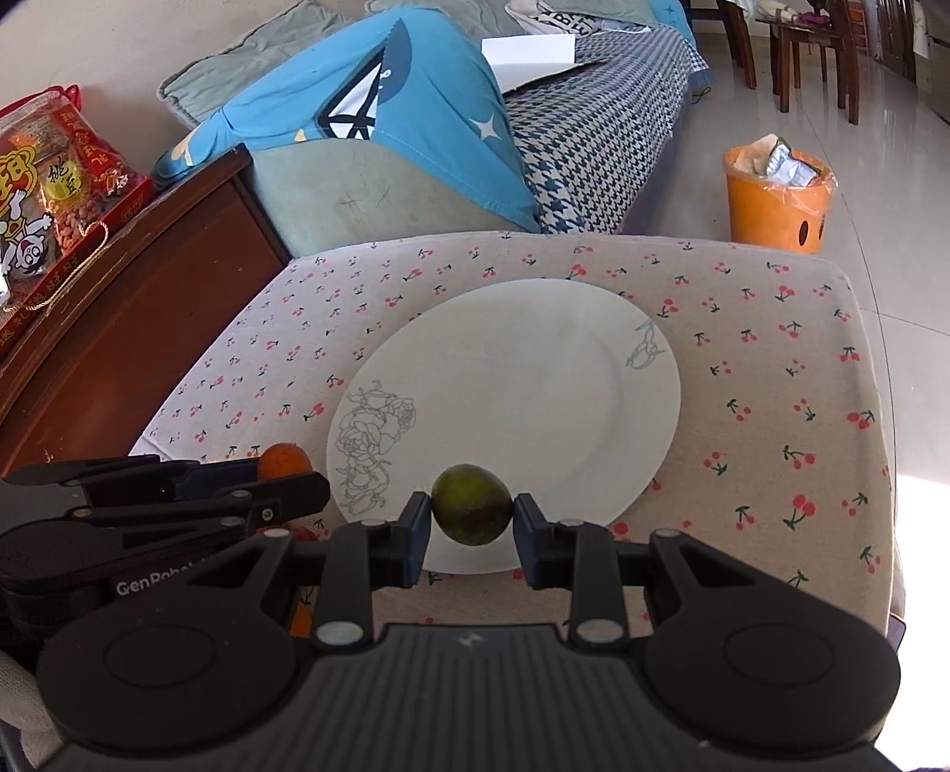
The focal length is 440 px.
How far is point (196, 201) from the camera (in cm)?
38.2
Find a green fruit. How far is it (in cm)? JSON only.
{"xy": [473, 505], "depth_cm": 13.9}
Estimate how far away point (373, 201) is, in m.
0.400
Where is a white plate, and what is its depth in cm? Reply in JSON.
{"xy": [549, 384], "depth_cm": 24.8}
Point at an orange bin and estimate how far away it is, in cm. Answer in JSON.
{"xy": [776, 215], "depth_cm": 49.5}
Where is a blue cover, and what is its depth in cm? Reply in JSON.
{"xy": [401, 79], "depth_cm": 27.9}
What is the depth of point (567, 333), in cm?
26.7
